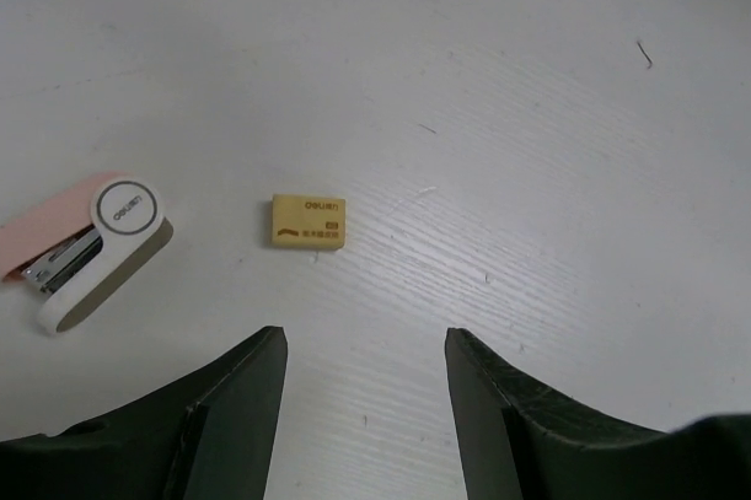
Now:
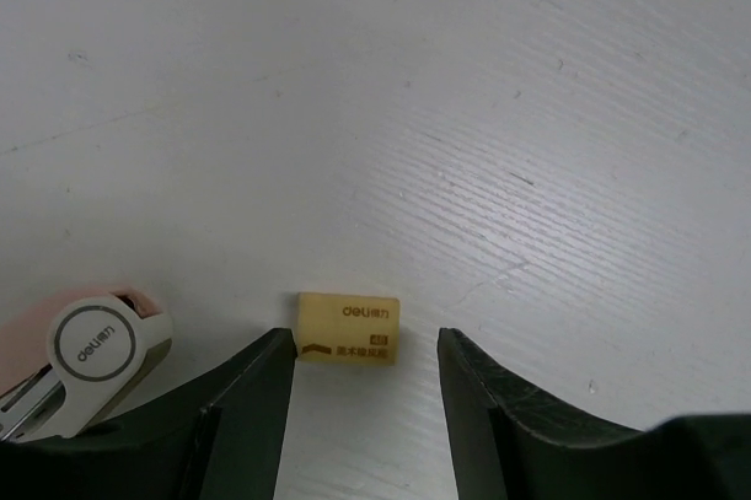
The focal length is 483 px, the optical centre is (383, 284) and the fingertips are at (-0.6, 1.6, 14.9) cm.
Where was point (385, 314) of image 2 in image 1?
[335, 207]
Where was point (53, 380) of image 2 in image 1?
[90, 238]
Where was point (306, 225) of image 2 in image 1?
[276, 152]
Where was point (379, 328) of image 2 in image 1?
[331, 217]
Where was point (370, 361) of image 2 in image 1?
[326, 242]
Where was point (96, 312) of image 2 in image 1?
[128, 186]
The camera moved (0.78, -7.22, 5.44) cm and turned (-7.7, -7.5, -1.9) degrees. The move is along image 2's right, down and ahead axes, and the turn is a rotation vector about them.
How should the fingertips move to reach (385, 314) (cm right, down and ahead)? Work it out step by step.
Same point in image 1: (335, 207)
Lens distortion: small
Without the rotation = (335, 207) rotated by (7.7, 7.5, 1.9) degrees = (402, 138)
Parallax in y = 138 - 314 = -176 px
Pixels from centre = 138 - 284 = -146 px
Depth = (focal length × move down - pixels from centre × move ahead) / parallax = (483 × (-7.22) - (-146) × 5.44) / (-176) = (-3487.26 - (-794.24)) / (-176) = -2693.02 / (-176) = 15.3 cm
Right of the camera = (x - centre x) × depth / focal length = (385 - 383) × 15.3 / 483 = 0.1 cm
Down from the camera = (y - centre y) × depth / focal length = (314 - 284) × 15.3 / 483 = 1.0 cm
Offset = (right, down, depth) - fingertips = (0.1, 1.0, 15.3) - (-0.6, 1.6, 14.9) = (0.7, -0.6, 0.4) cm
Would the fingertips close on that exact spot? maybe
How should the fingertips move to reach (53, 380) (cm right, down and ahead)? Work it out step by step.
Same point in image 1: (90, 238)
Lens distortion: small
Without the rotation = (90, 238) rotated by (7.7, 7.5, 1.9) degrees = (168, 168)
Parallax in y = 168 - 380 = -212 px
Pixels from centre = 168 - 284 = -116 px
Depth = (focal length × move down - pixels from centre × move ahead) / parallax = (483 × (-7.22) - (-116) × 5.44) / (-212) = (-3487.26 - (-631.04)) / (-212) = -2856.22 / (-212) = 13.5 cm
Right of the camera ≈ -9.4 cm
Down from the camera ≈ 2.7 cm
Offset = (right, down, depth) - fingertips = (-9.4, 2.7, 13.5) - (-0.6, 1.6, 14.9) = (-8.8, 1.1, -1.4) cm
Would the fingertips close on that exact spot? no
